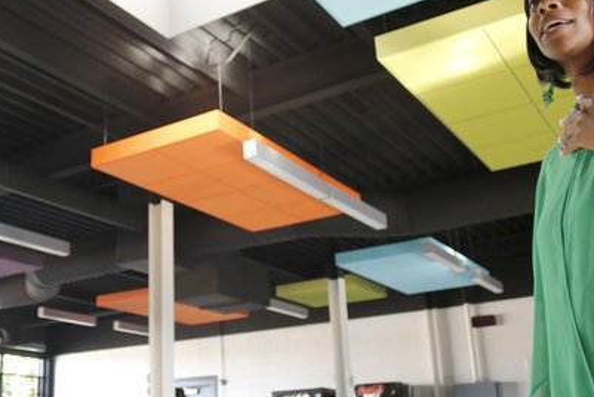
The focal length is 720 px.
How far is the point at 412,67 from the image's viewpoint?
5579 millimetres

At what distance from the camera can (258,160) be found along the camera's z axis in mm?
5968

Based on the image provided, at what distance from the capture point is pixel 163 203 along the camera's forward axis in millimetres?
8584

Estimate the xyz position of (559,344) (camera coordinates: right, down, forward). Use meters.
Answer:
(0.29, 0.16, 0.83)

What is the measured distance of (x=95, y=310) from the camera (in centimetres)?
1671

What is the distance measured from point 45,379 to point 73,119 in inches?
491

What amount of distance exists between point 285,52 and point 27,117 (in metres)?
2.95

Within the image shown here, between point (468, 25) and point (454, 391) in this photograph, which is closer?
point (468, 25)

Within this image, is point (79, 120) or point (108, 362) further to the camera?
point (108, 362)

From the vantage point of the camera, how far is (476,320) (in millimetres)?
13677

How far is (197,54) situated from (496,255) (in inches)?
352

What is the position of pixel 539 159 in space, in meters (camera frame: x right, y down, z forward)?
(2.65, -0.43, 8.10)

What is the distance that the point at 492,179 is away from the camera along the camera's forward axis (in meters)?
8.93

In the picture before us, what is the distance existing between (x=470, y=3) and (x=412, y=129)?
106 inches

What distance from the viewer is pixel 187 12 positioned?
547 cm

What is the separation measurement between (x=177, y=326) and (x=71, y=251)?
6198 mm

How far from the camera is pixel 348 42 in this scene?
6226 mm

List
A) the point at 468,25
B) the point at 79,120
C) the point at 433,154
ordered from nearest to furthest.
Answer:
the point at 468,25 < the point at 79,120 < the point at 433,154

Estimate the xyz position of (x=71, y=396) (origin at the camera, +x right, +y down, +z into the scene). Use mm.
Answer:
(-5631, 4941, 17645)

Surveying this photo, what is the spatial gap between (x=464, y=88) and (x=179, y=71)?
8.50 ft

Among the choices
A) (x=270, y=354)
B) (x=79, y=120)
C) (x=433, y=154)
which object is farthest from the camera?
(x=270, y=354)

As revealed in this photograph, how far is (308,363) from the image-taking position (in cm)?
1503

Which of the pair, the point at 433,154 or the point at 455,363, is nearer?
the point at 433,154
